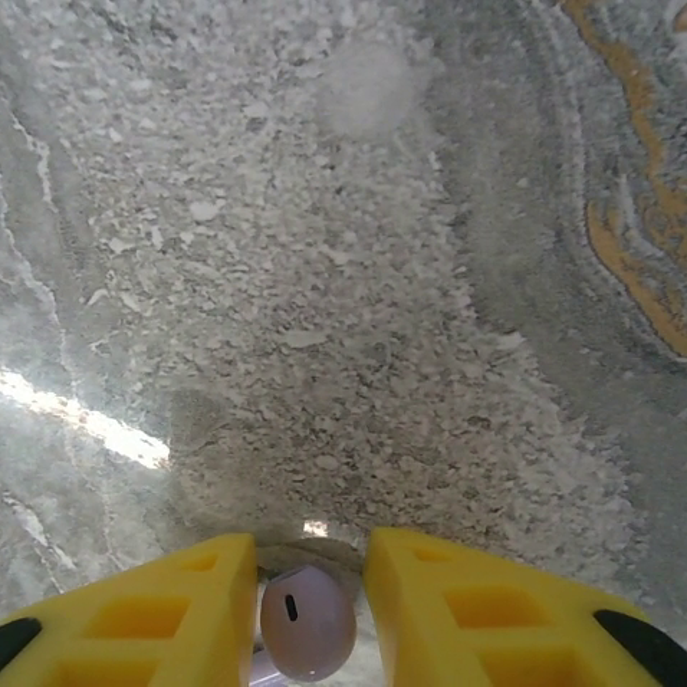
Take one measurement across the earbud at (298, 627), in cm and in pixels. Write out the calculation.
Physical size ≈ 1.6 cm
Opposite edges: (263, 642), (351, 607)
Size in the image = √((351 − 263)² + (642 − 607)²) = 95 px
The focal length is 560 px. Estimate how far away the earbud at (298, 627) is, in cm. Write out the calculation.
Distance from the camera = focal length × physical size ÷ size in the image = 560 × 1.6 ÷ 95 = 9.4 cm
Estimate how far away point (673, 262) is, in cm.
7.5
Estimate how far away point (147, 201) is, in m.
0.079
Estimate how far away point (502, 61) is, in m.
0.070
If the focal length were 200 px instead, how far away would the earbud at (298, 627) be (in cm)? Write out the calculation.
Distance from the camera = focal length × physical size ÷ size in the image = 200 × 1.6 ÷ 95 = 3.4 cm
